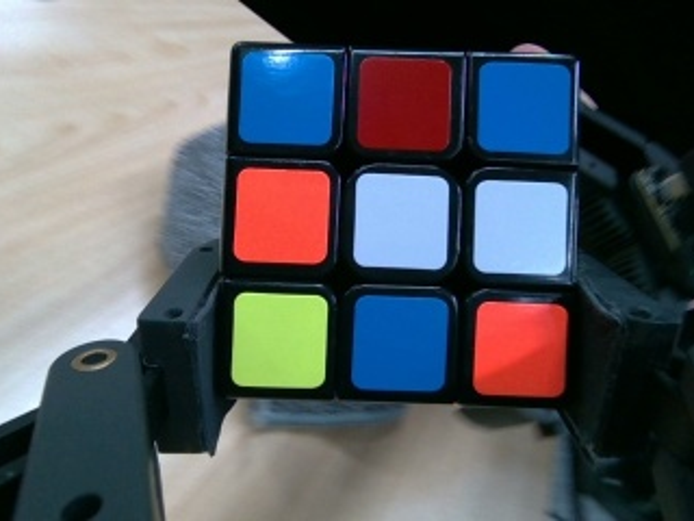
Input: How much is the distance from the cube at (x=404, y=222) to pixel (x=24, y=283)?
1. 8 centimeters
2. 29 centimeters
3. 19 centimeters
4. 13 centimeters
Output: 3
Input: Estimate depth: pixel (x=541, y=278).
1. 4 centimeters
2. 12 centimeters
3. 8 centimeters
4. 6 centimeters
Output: 3
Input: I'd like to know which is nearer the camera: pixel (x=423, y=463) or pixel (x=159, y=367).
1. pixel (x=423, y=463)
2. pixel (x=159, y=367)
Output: 2
